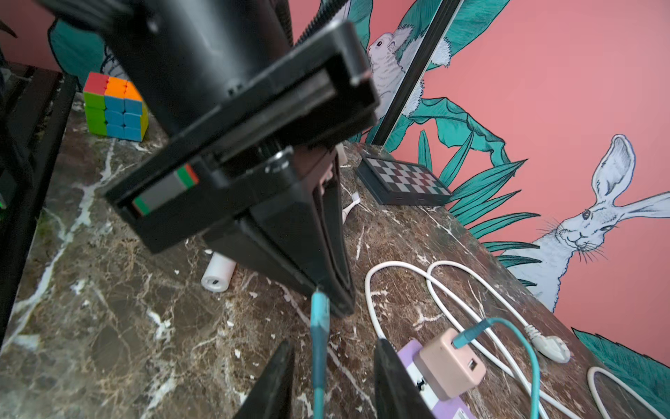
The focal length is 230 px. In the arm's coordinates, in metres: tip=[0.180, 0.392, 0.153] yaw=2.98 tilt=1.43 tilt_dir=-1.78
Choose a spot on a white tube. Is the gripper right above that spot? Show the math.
White tube: pixel (215, 281)
Where the gripper would land: (333, 349)
Offset right in the picture ≈ -0.075 m
Offset up in the picture ≈ 0.102 m
Picture right, in the arm's axes = (cos(yaw), sin(yaw)) = (cos(2.98), sin(2.98)) = (-0.987, 0.161)
Picture up, in the arm's axes = (-sin(yaw), cos(yaw)) = (-0.161, -0.987)
Move = offset right × picture right + offset up × picture up = -0.075 × (-0.987, 0.161) + 0.102 × (-0.161, -0.987) = (0.058, -0.113) m
Target = tip + move = (0.180, 0.392) + (0.058, -0.113) = (0.238, 0.279) m
Distance to move = √(0.058² + (-0.113)²) = 0.127 m
Lined up (within 0.02 m)? 0.127 ≥ 0.02, so no
